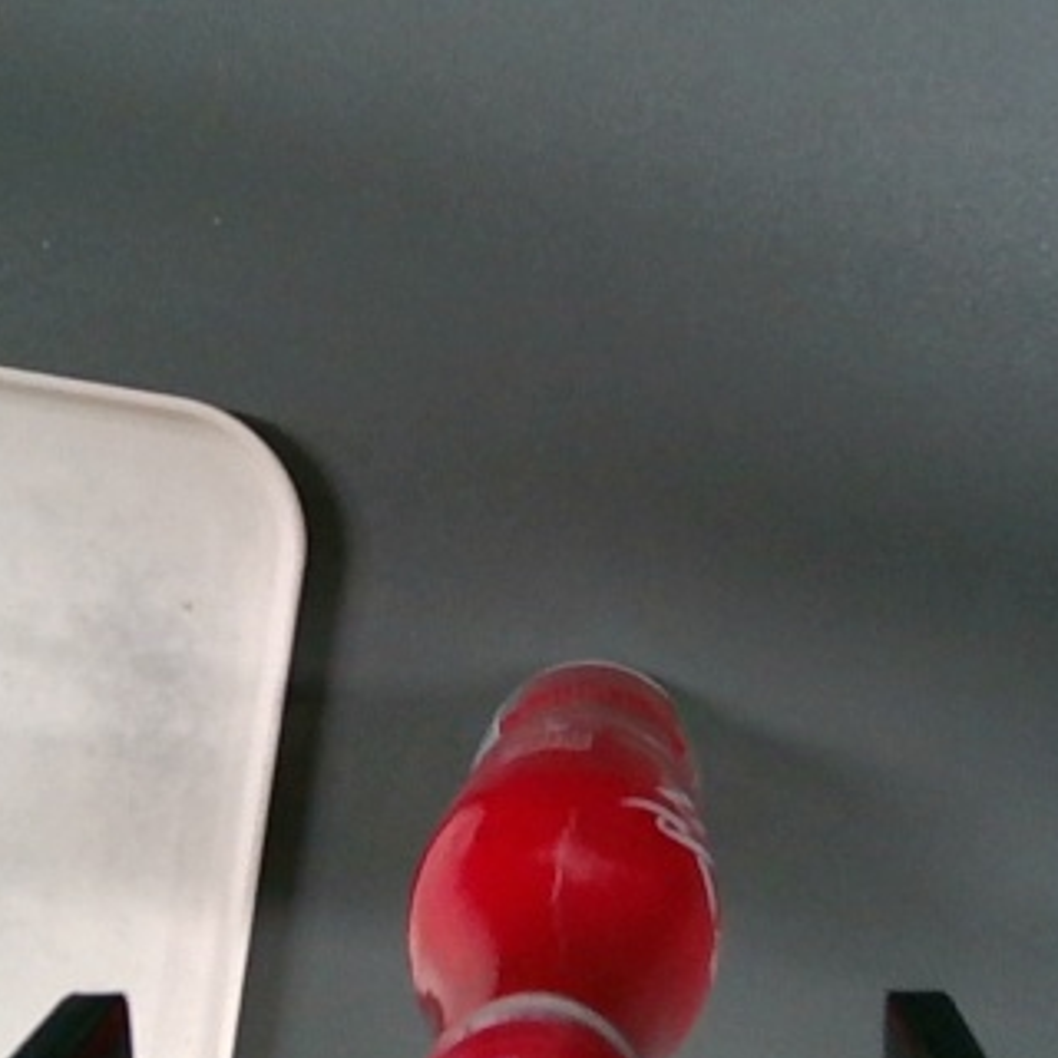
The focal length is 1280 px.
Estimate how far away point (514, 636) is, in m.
0.313
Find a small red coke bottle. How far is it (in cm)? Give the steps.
Position in the image: (563, 894)
Edges: (415, 981), (705, 992)
Size in the image = √((705 - 415)² + (992 - 981)²) = 290 px
Real size ≈ 4.3 cm
Depth = focal length × real size / size in the image = 1280 × 4.3 / 290 = 19.0 cm
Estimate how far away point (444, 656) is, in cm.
31.4
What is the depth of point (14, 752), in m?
0.319
